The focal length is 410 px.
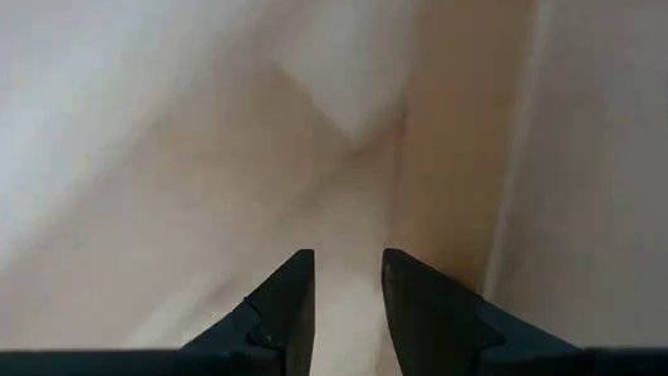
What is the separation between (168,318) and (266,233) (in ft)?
0.201

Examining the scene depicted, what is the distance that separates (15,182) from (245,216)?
9.4cm

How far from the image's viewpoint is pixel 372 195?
0.176m

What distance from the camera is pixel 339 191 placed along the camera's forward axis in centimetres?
17.5

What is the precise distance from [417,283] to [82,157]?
0.145 meters

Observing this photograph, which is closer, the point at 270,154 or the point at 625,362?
the point at 625,362

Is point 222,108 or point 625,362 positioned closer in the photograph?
point 625,362

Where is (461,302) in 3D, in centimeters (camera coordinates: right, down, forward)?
(2.3, 2.1, 7.4)

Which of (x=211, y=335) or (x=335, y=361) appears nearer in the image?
(x=211, y=335)

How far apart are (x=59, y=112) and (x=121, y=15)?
0.045 metres

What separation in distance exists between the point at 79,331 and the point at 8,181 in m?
0.072

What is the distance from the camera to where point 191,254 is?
0.573 feet

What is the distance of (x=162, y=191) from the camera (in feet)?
0.546

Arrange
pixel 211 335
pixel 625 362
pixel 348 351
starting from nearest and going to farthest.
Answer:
pixel 625 362 < pixel 211 335 < pixel 348 351

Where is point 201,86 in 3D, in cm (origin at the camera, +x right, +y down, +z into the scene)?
(-5.2, -4.0, 15.9)

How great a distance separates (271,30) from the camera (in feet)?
0.518

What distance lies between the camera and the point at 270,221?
0.175 meters

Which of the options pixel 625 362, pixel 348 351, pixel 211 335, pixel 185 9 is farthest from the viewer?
pixel 348 351

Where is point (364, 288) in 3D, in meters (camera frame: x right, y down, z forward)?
(0.014, 0.046, 0.185)

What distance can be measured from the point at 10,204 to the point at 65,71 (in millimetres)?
61

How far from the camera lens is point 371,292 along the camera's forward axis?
0.186 m

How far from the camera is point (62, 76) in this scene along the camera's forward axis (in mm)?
152

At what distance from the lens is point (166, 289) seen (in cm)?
17.7
